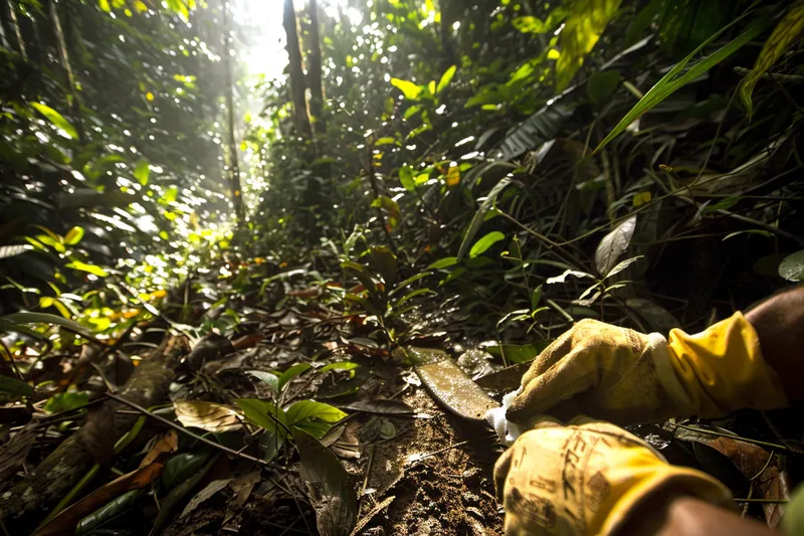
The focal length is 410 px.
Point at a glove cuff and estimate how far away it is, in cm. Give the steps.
Location: (724, 369)
Edge pixels: (668, 340), (787, 402)
Size in the image = √((787 - 668)² + (402 - 340)²) = 134 px
True size ≈ 10.2 cm
Depth = focal length × true size / size in the image = 410 × 10.2 / 134 = 31.2 cm
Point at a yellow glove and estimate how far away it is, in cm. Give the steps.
Location: (650, 373)
Edge pixels: (522, 379), (771, 369)
Size in the image = √((771 - 522)² + (379 - 369)²) = 249 px
True size ≈ 20.6 cm
Depth = focal length × true size / size in the image = 410 × 20.6 / 249 = 33.9 cm
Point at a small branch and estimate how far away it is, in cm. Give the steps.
Location: (195, 434)
Edge pixels: (107, 394), (283, 469)
Size in the image = √((283 - 107)² + (469 - 394)²) = 191 px
True size ≈ 22.5 cm
Depth = focal length × true size / size in the image = 410 × 22.5 / 191 = 48.3 cm
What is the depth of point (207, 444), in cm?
47.5
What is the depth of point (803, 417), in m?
0.388
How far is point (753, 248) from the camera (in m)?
0.558
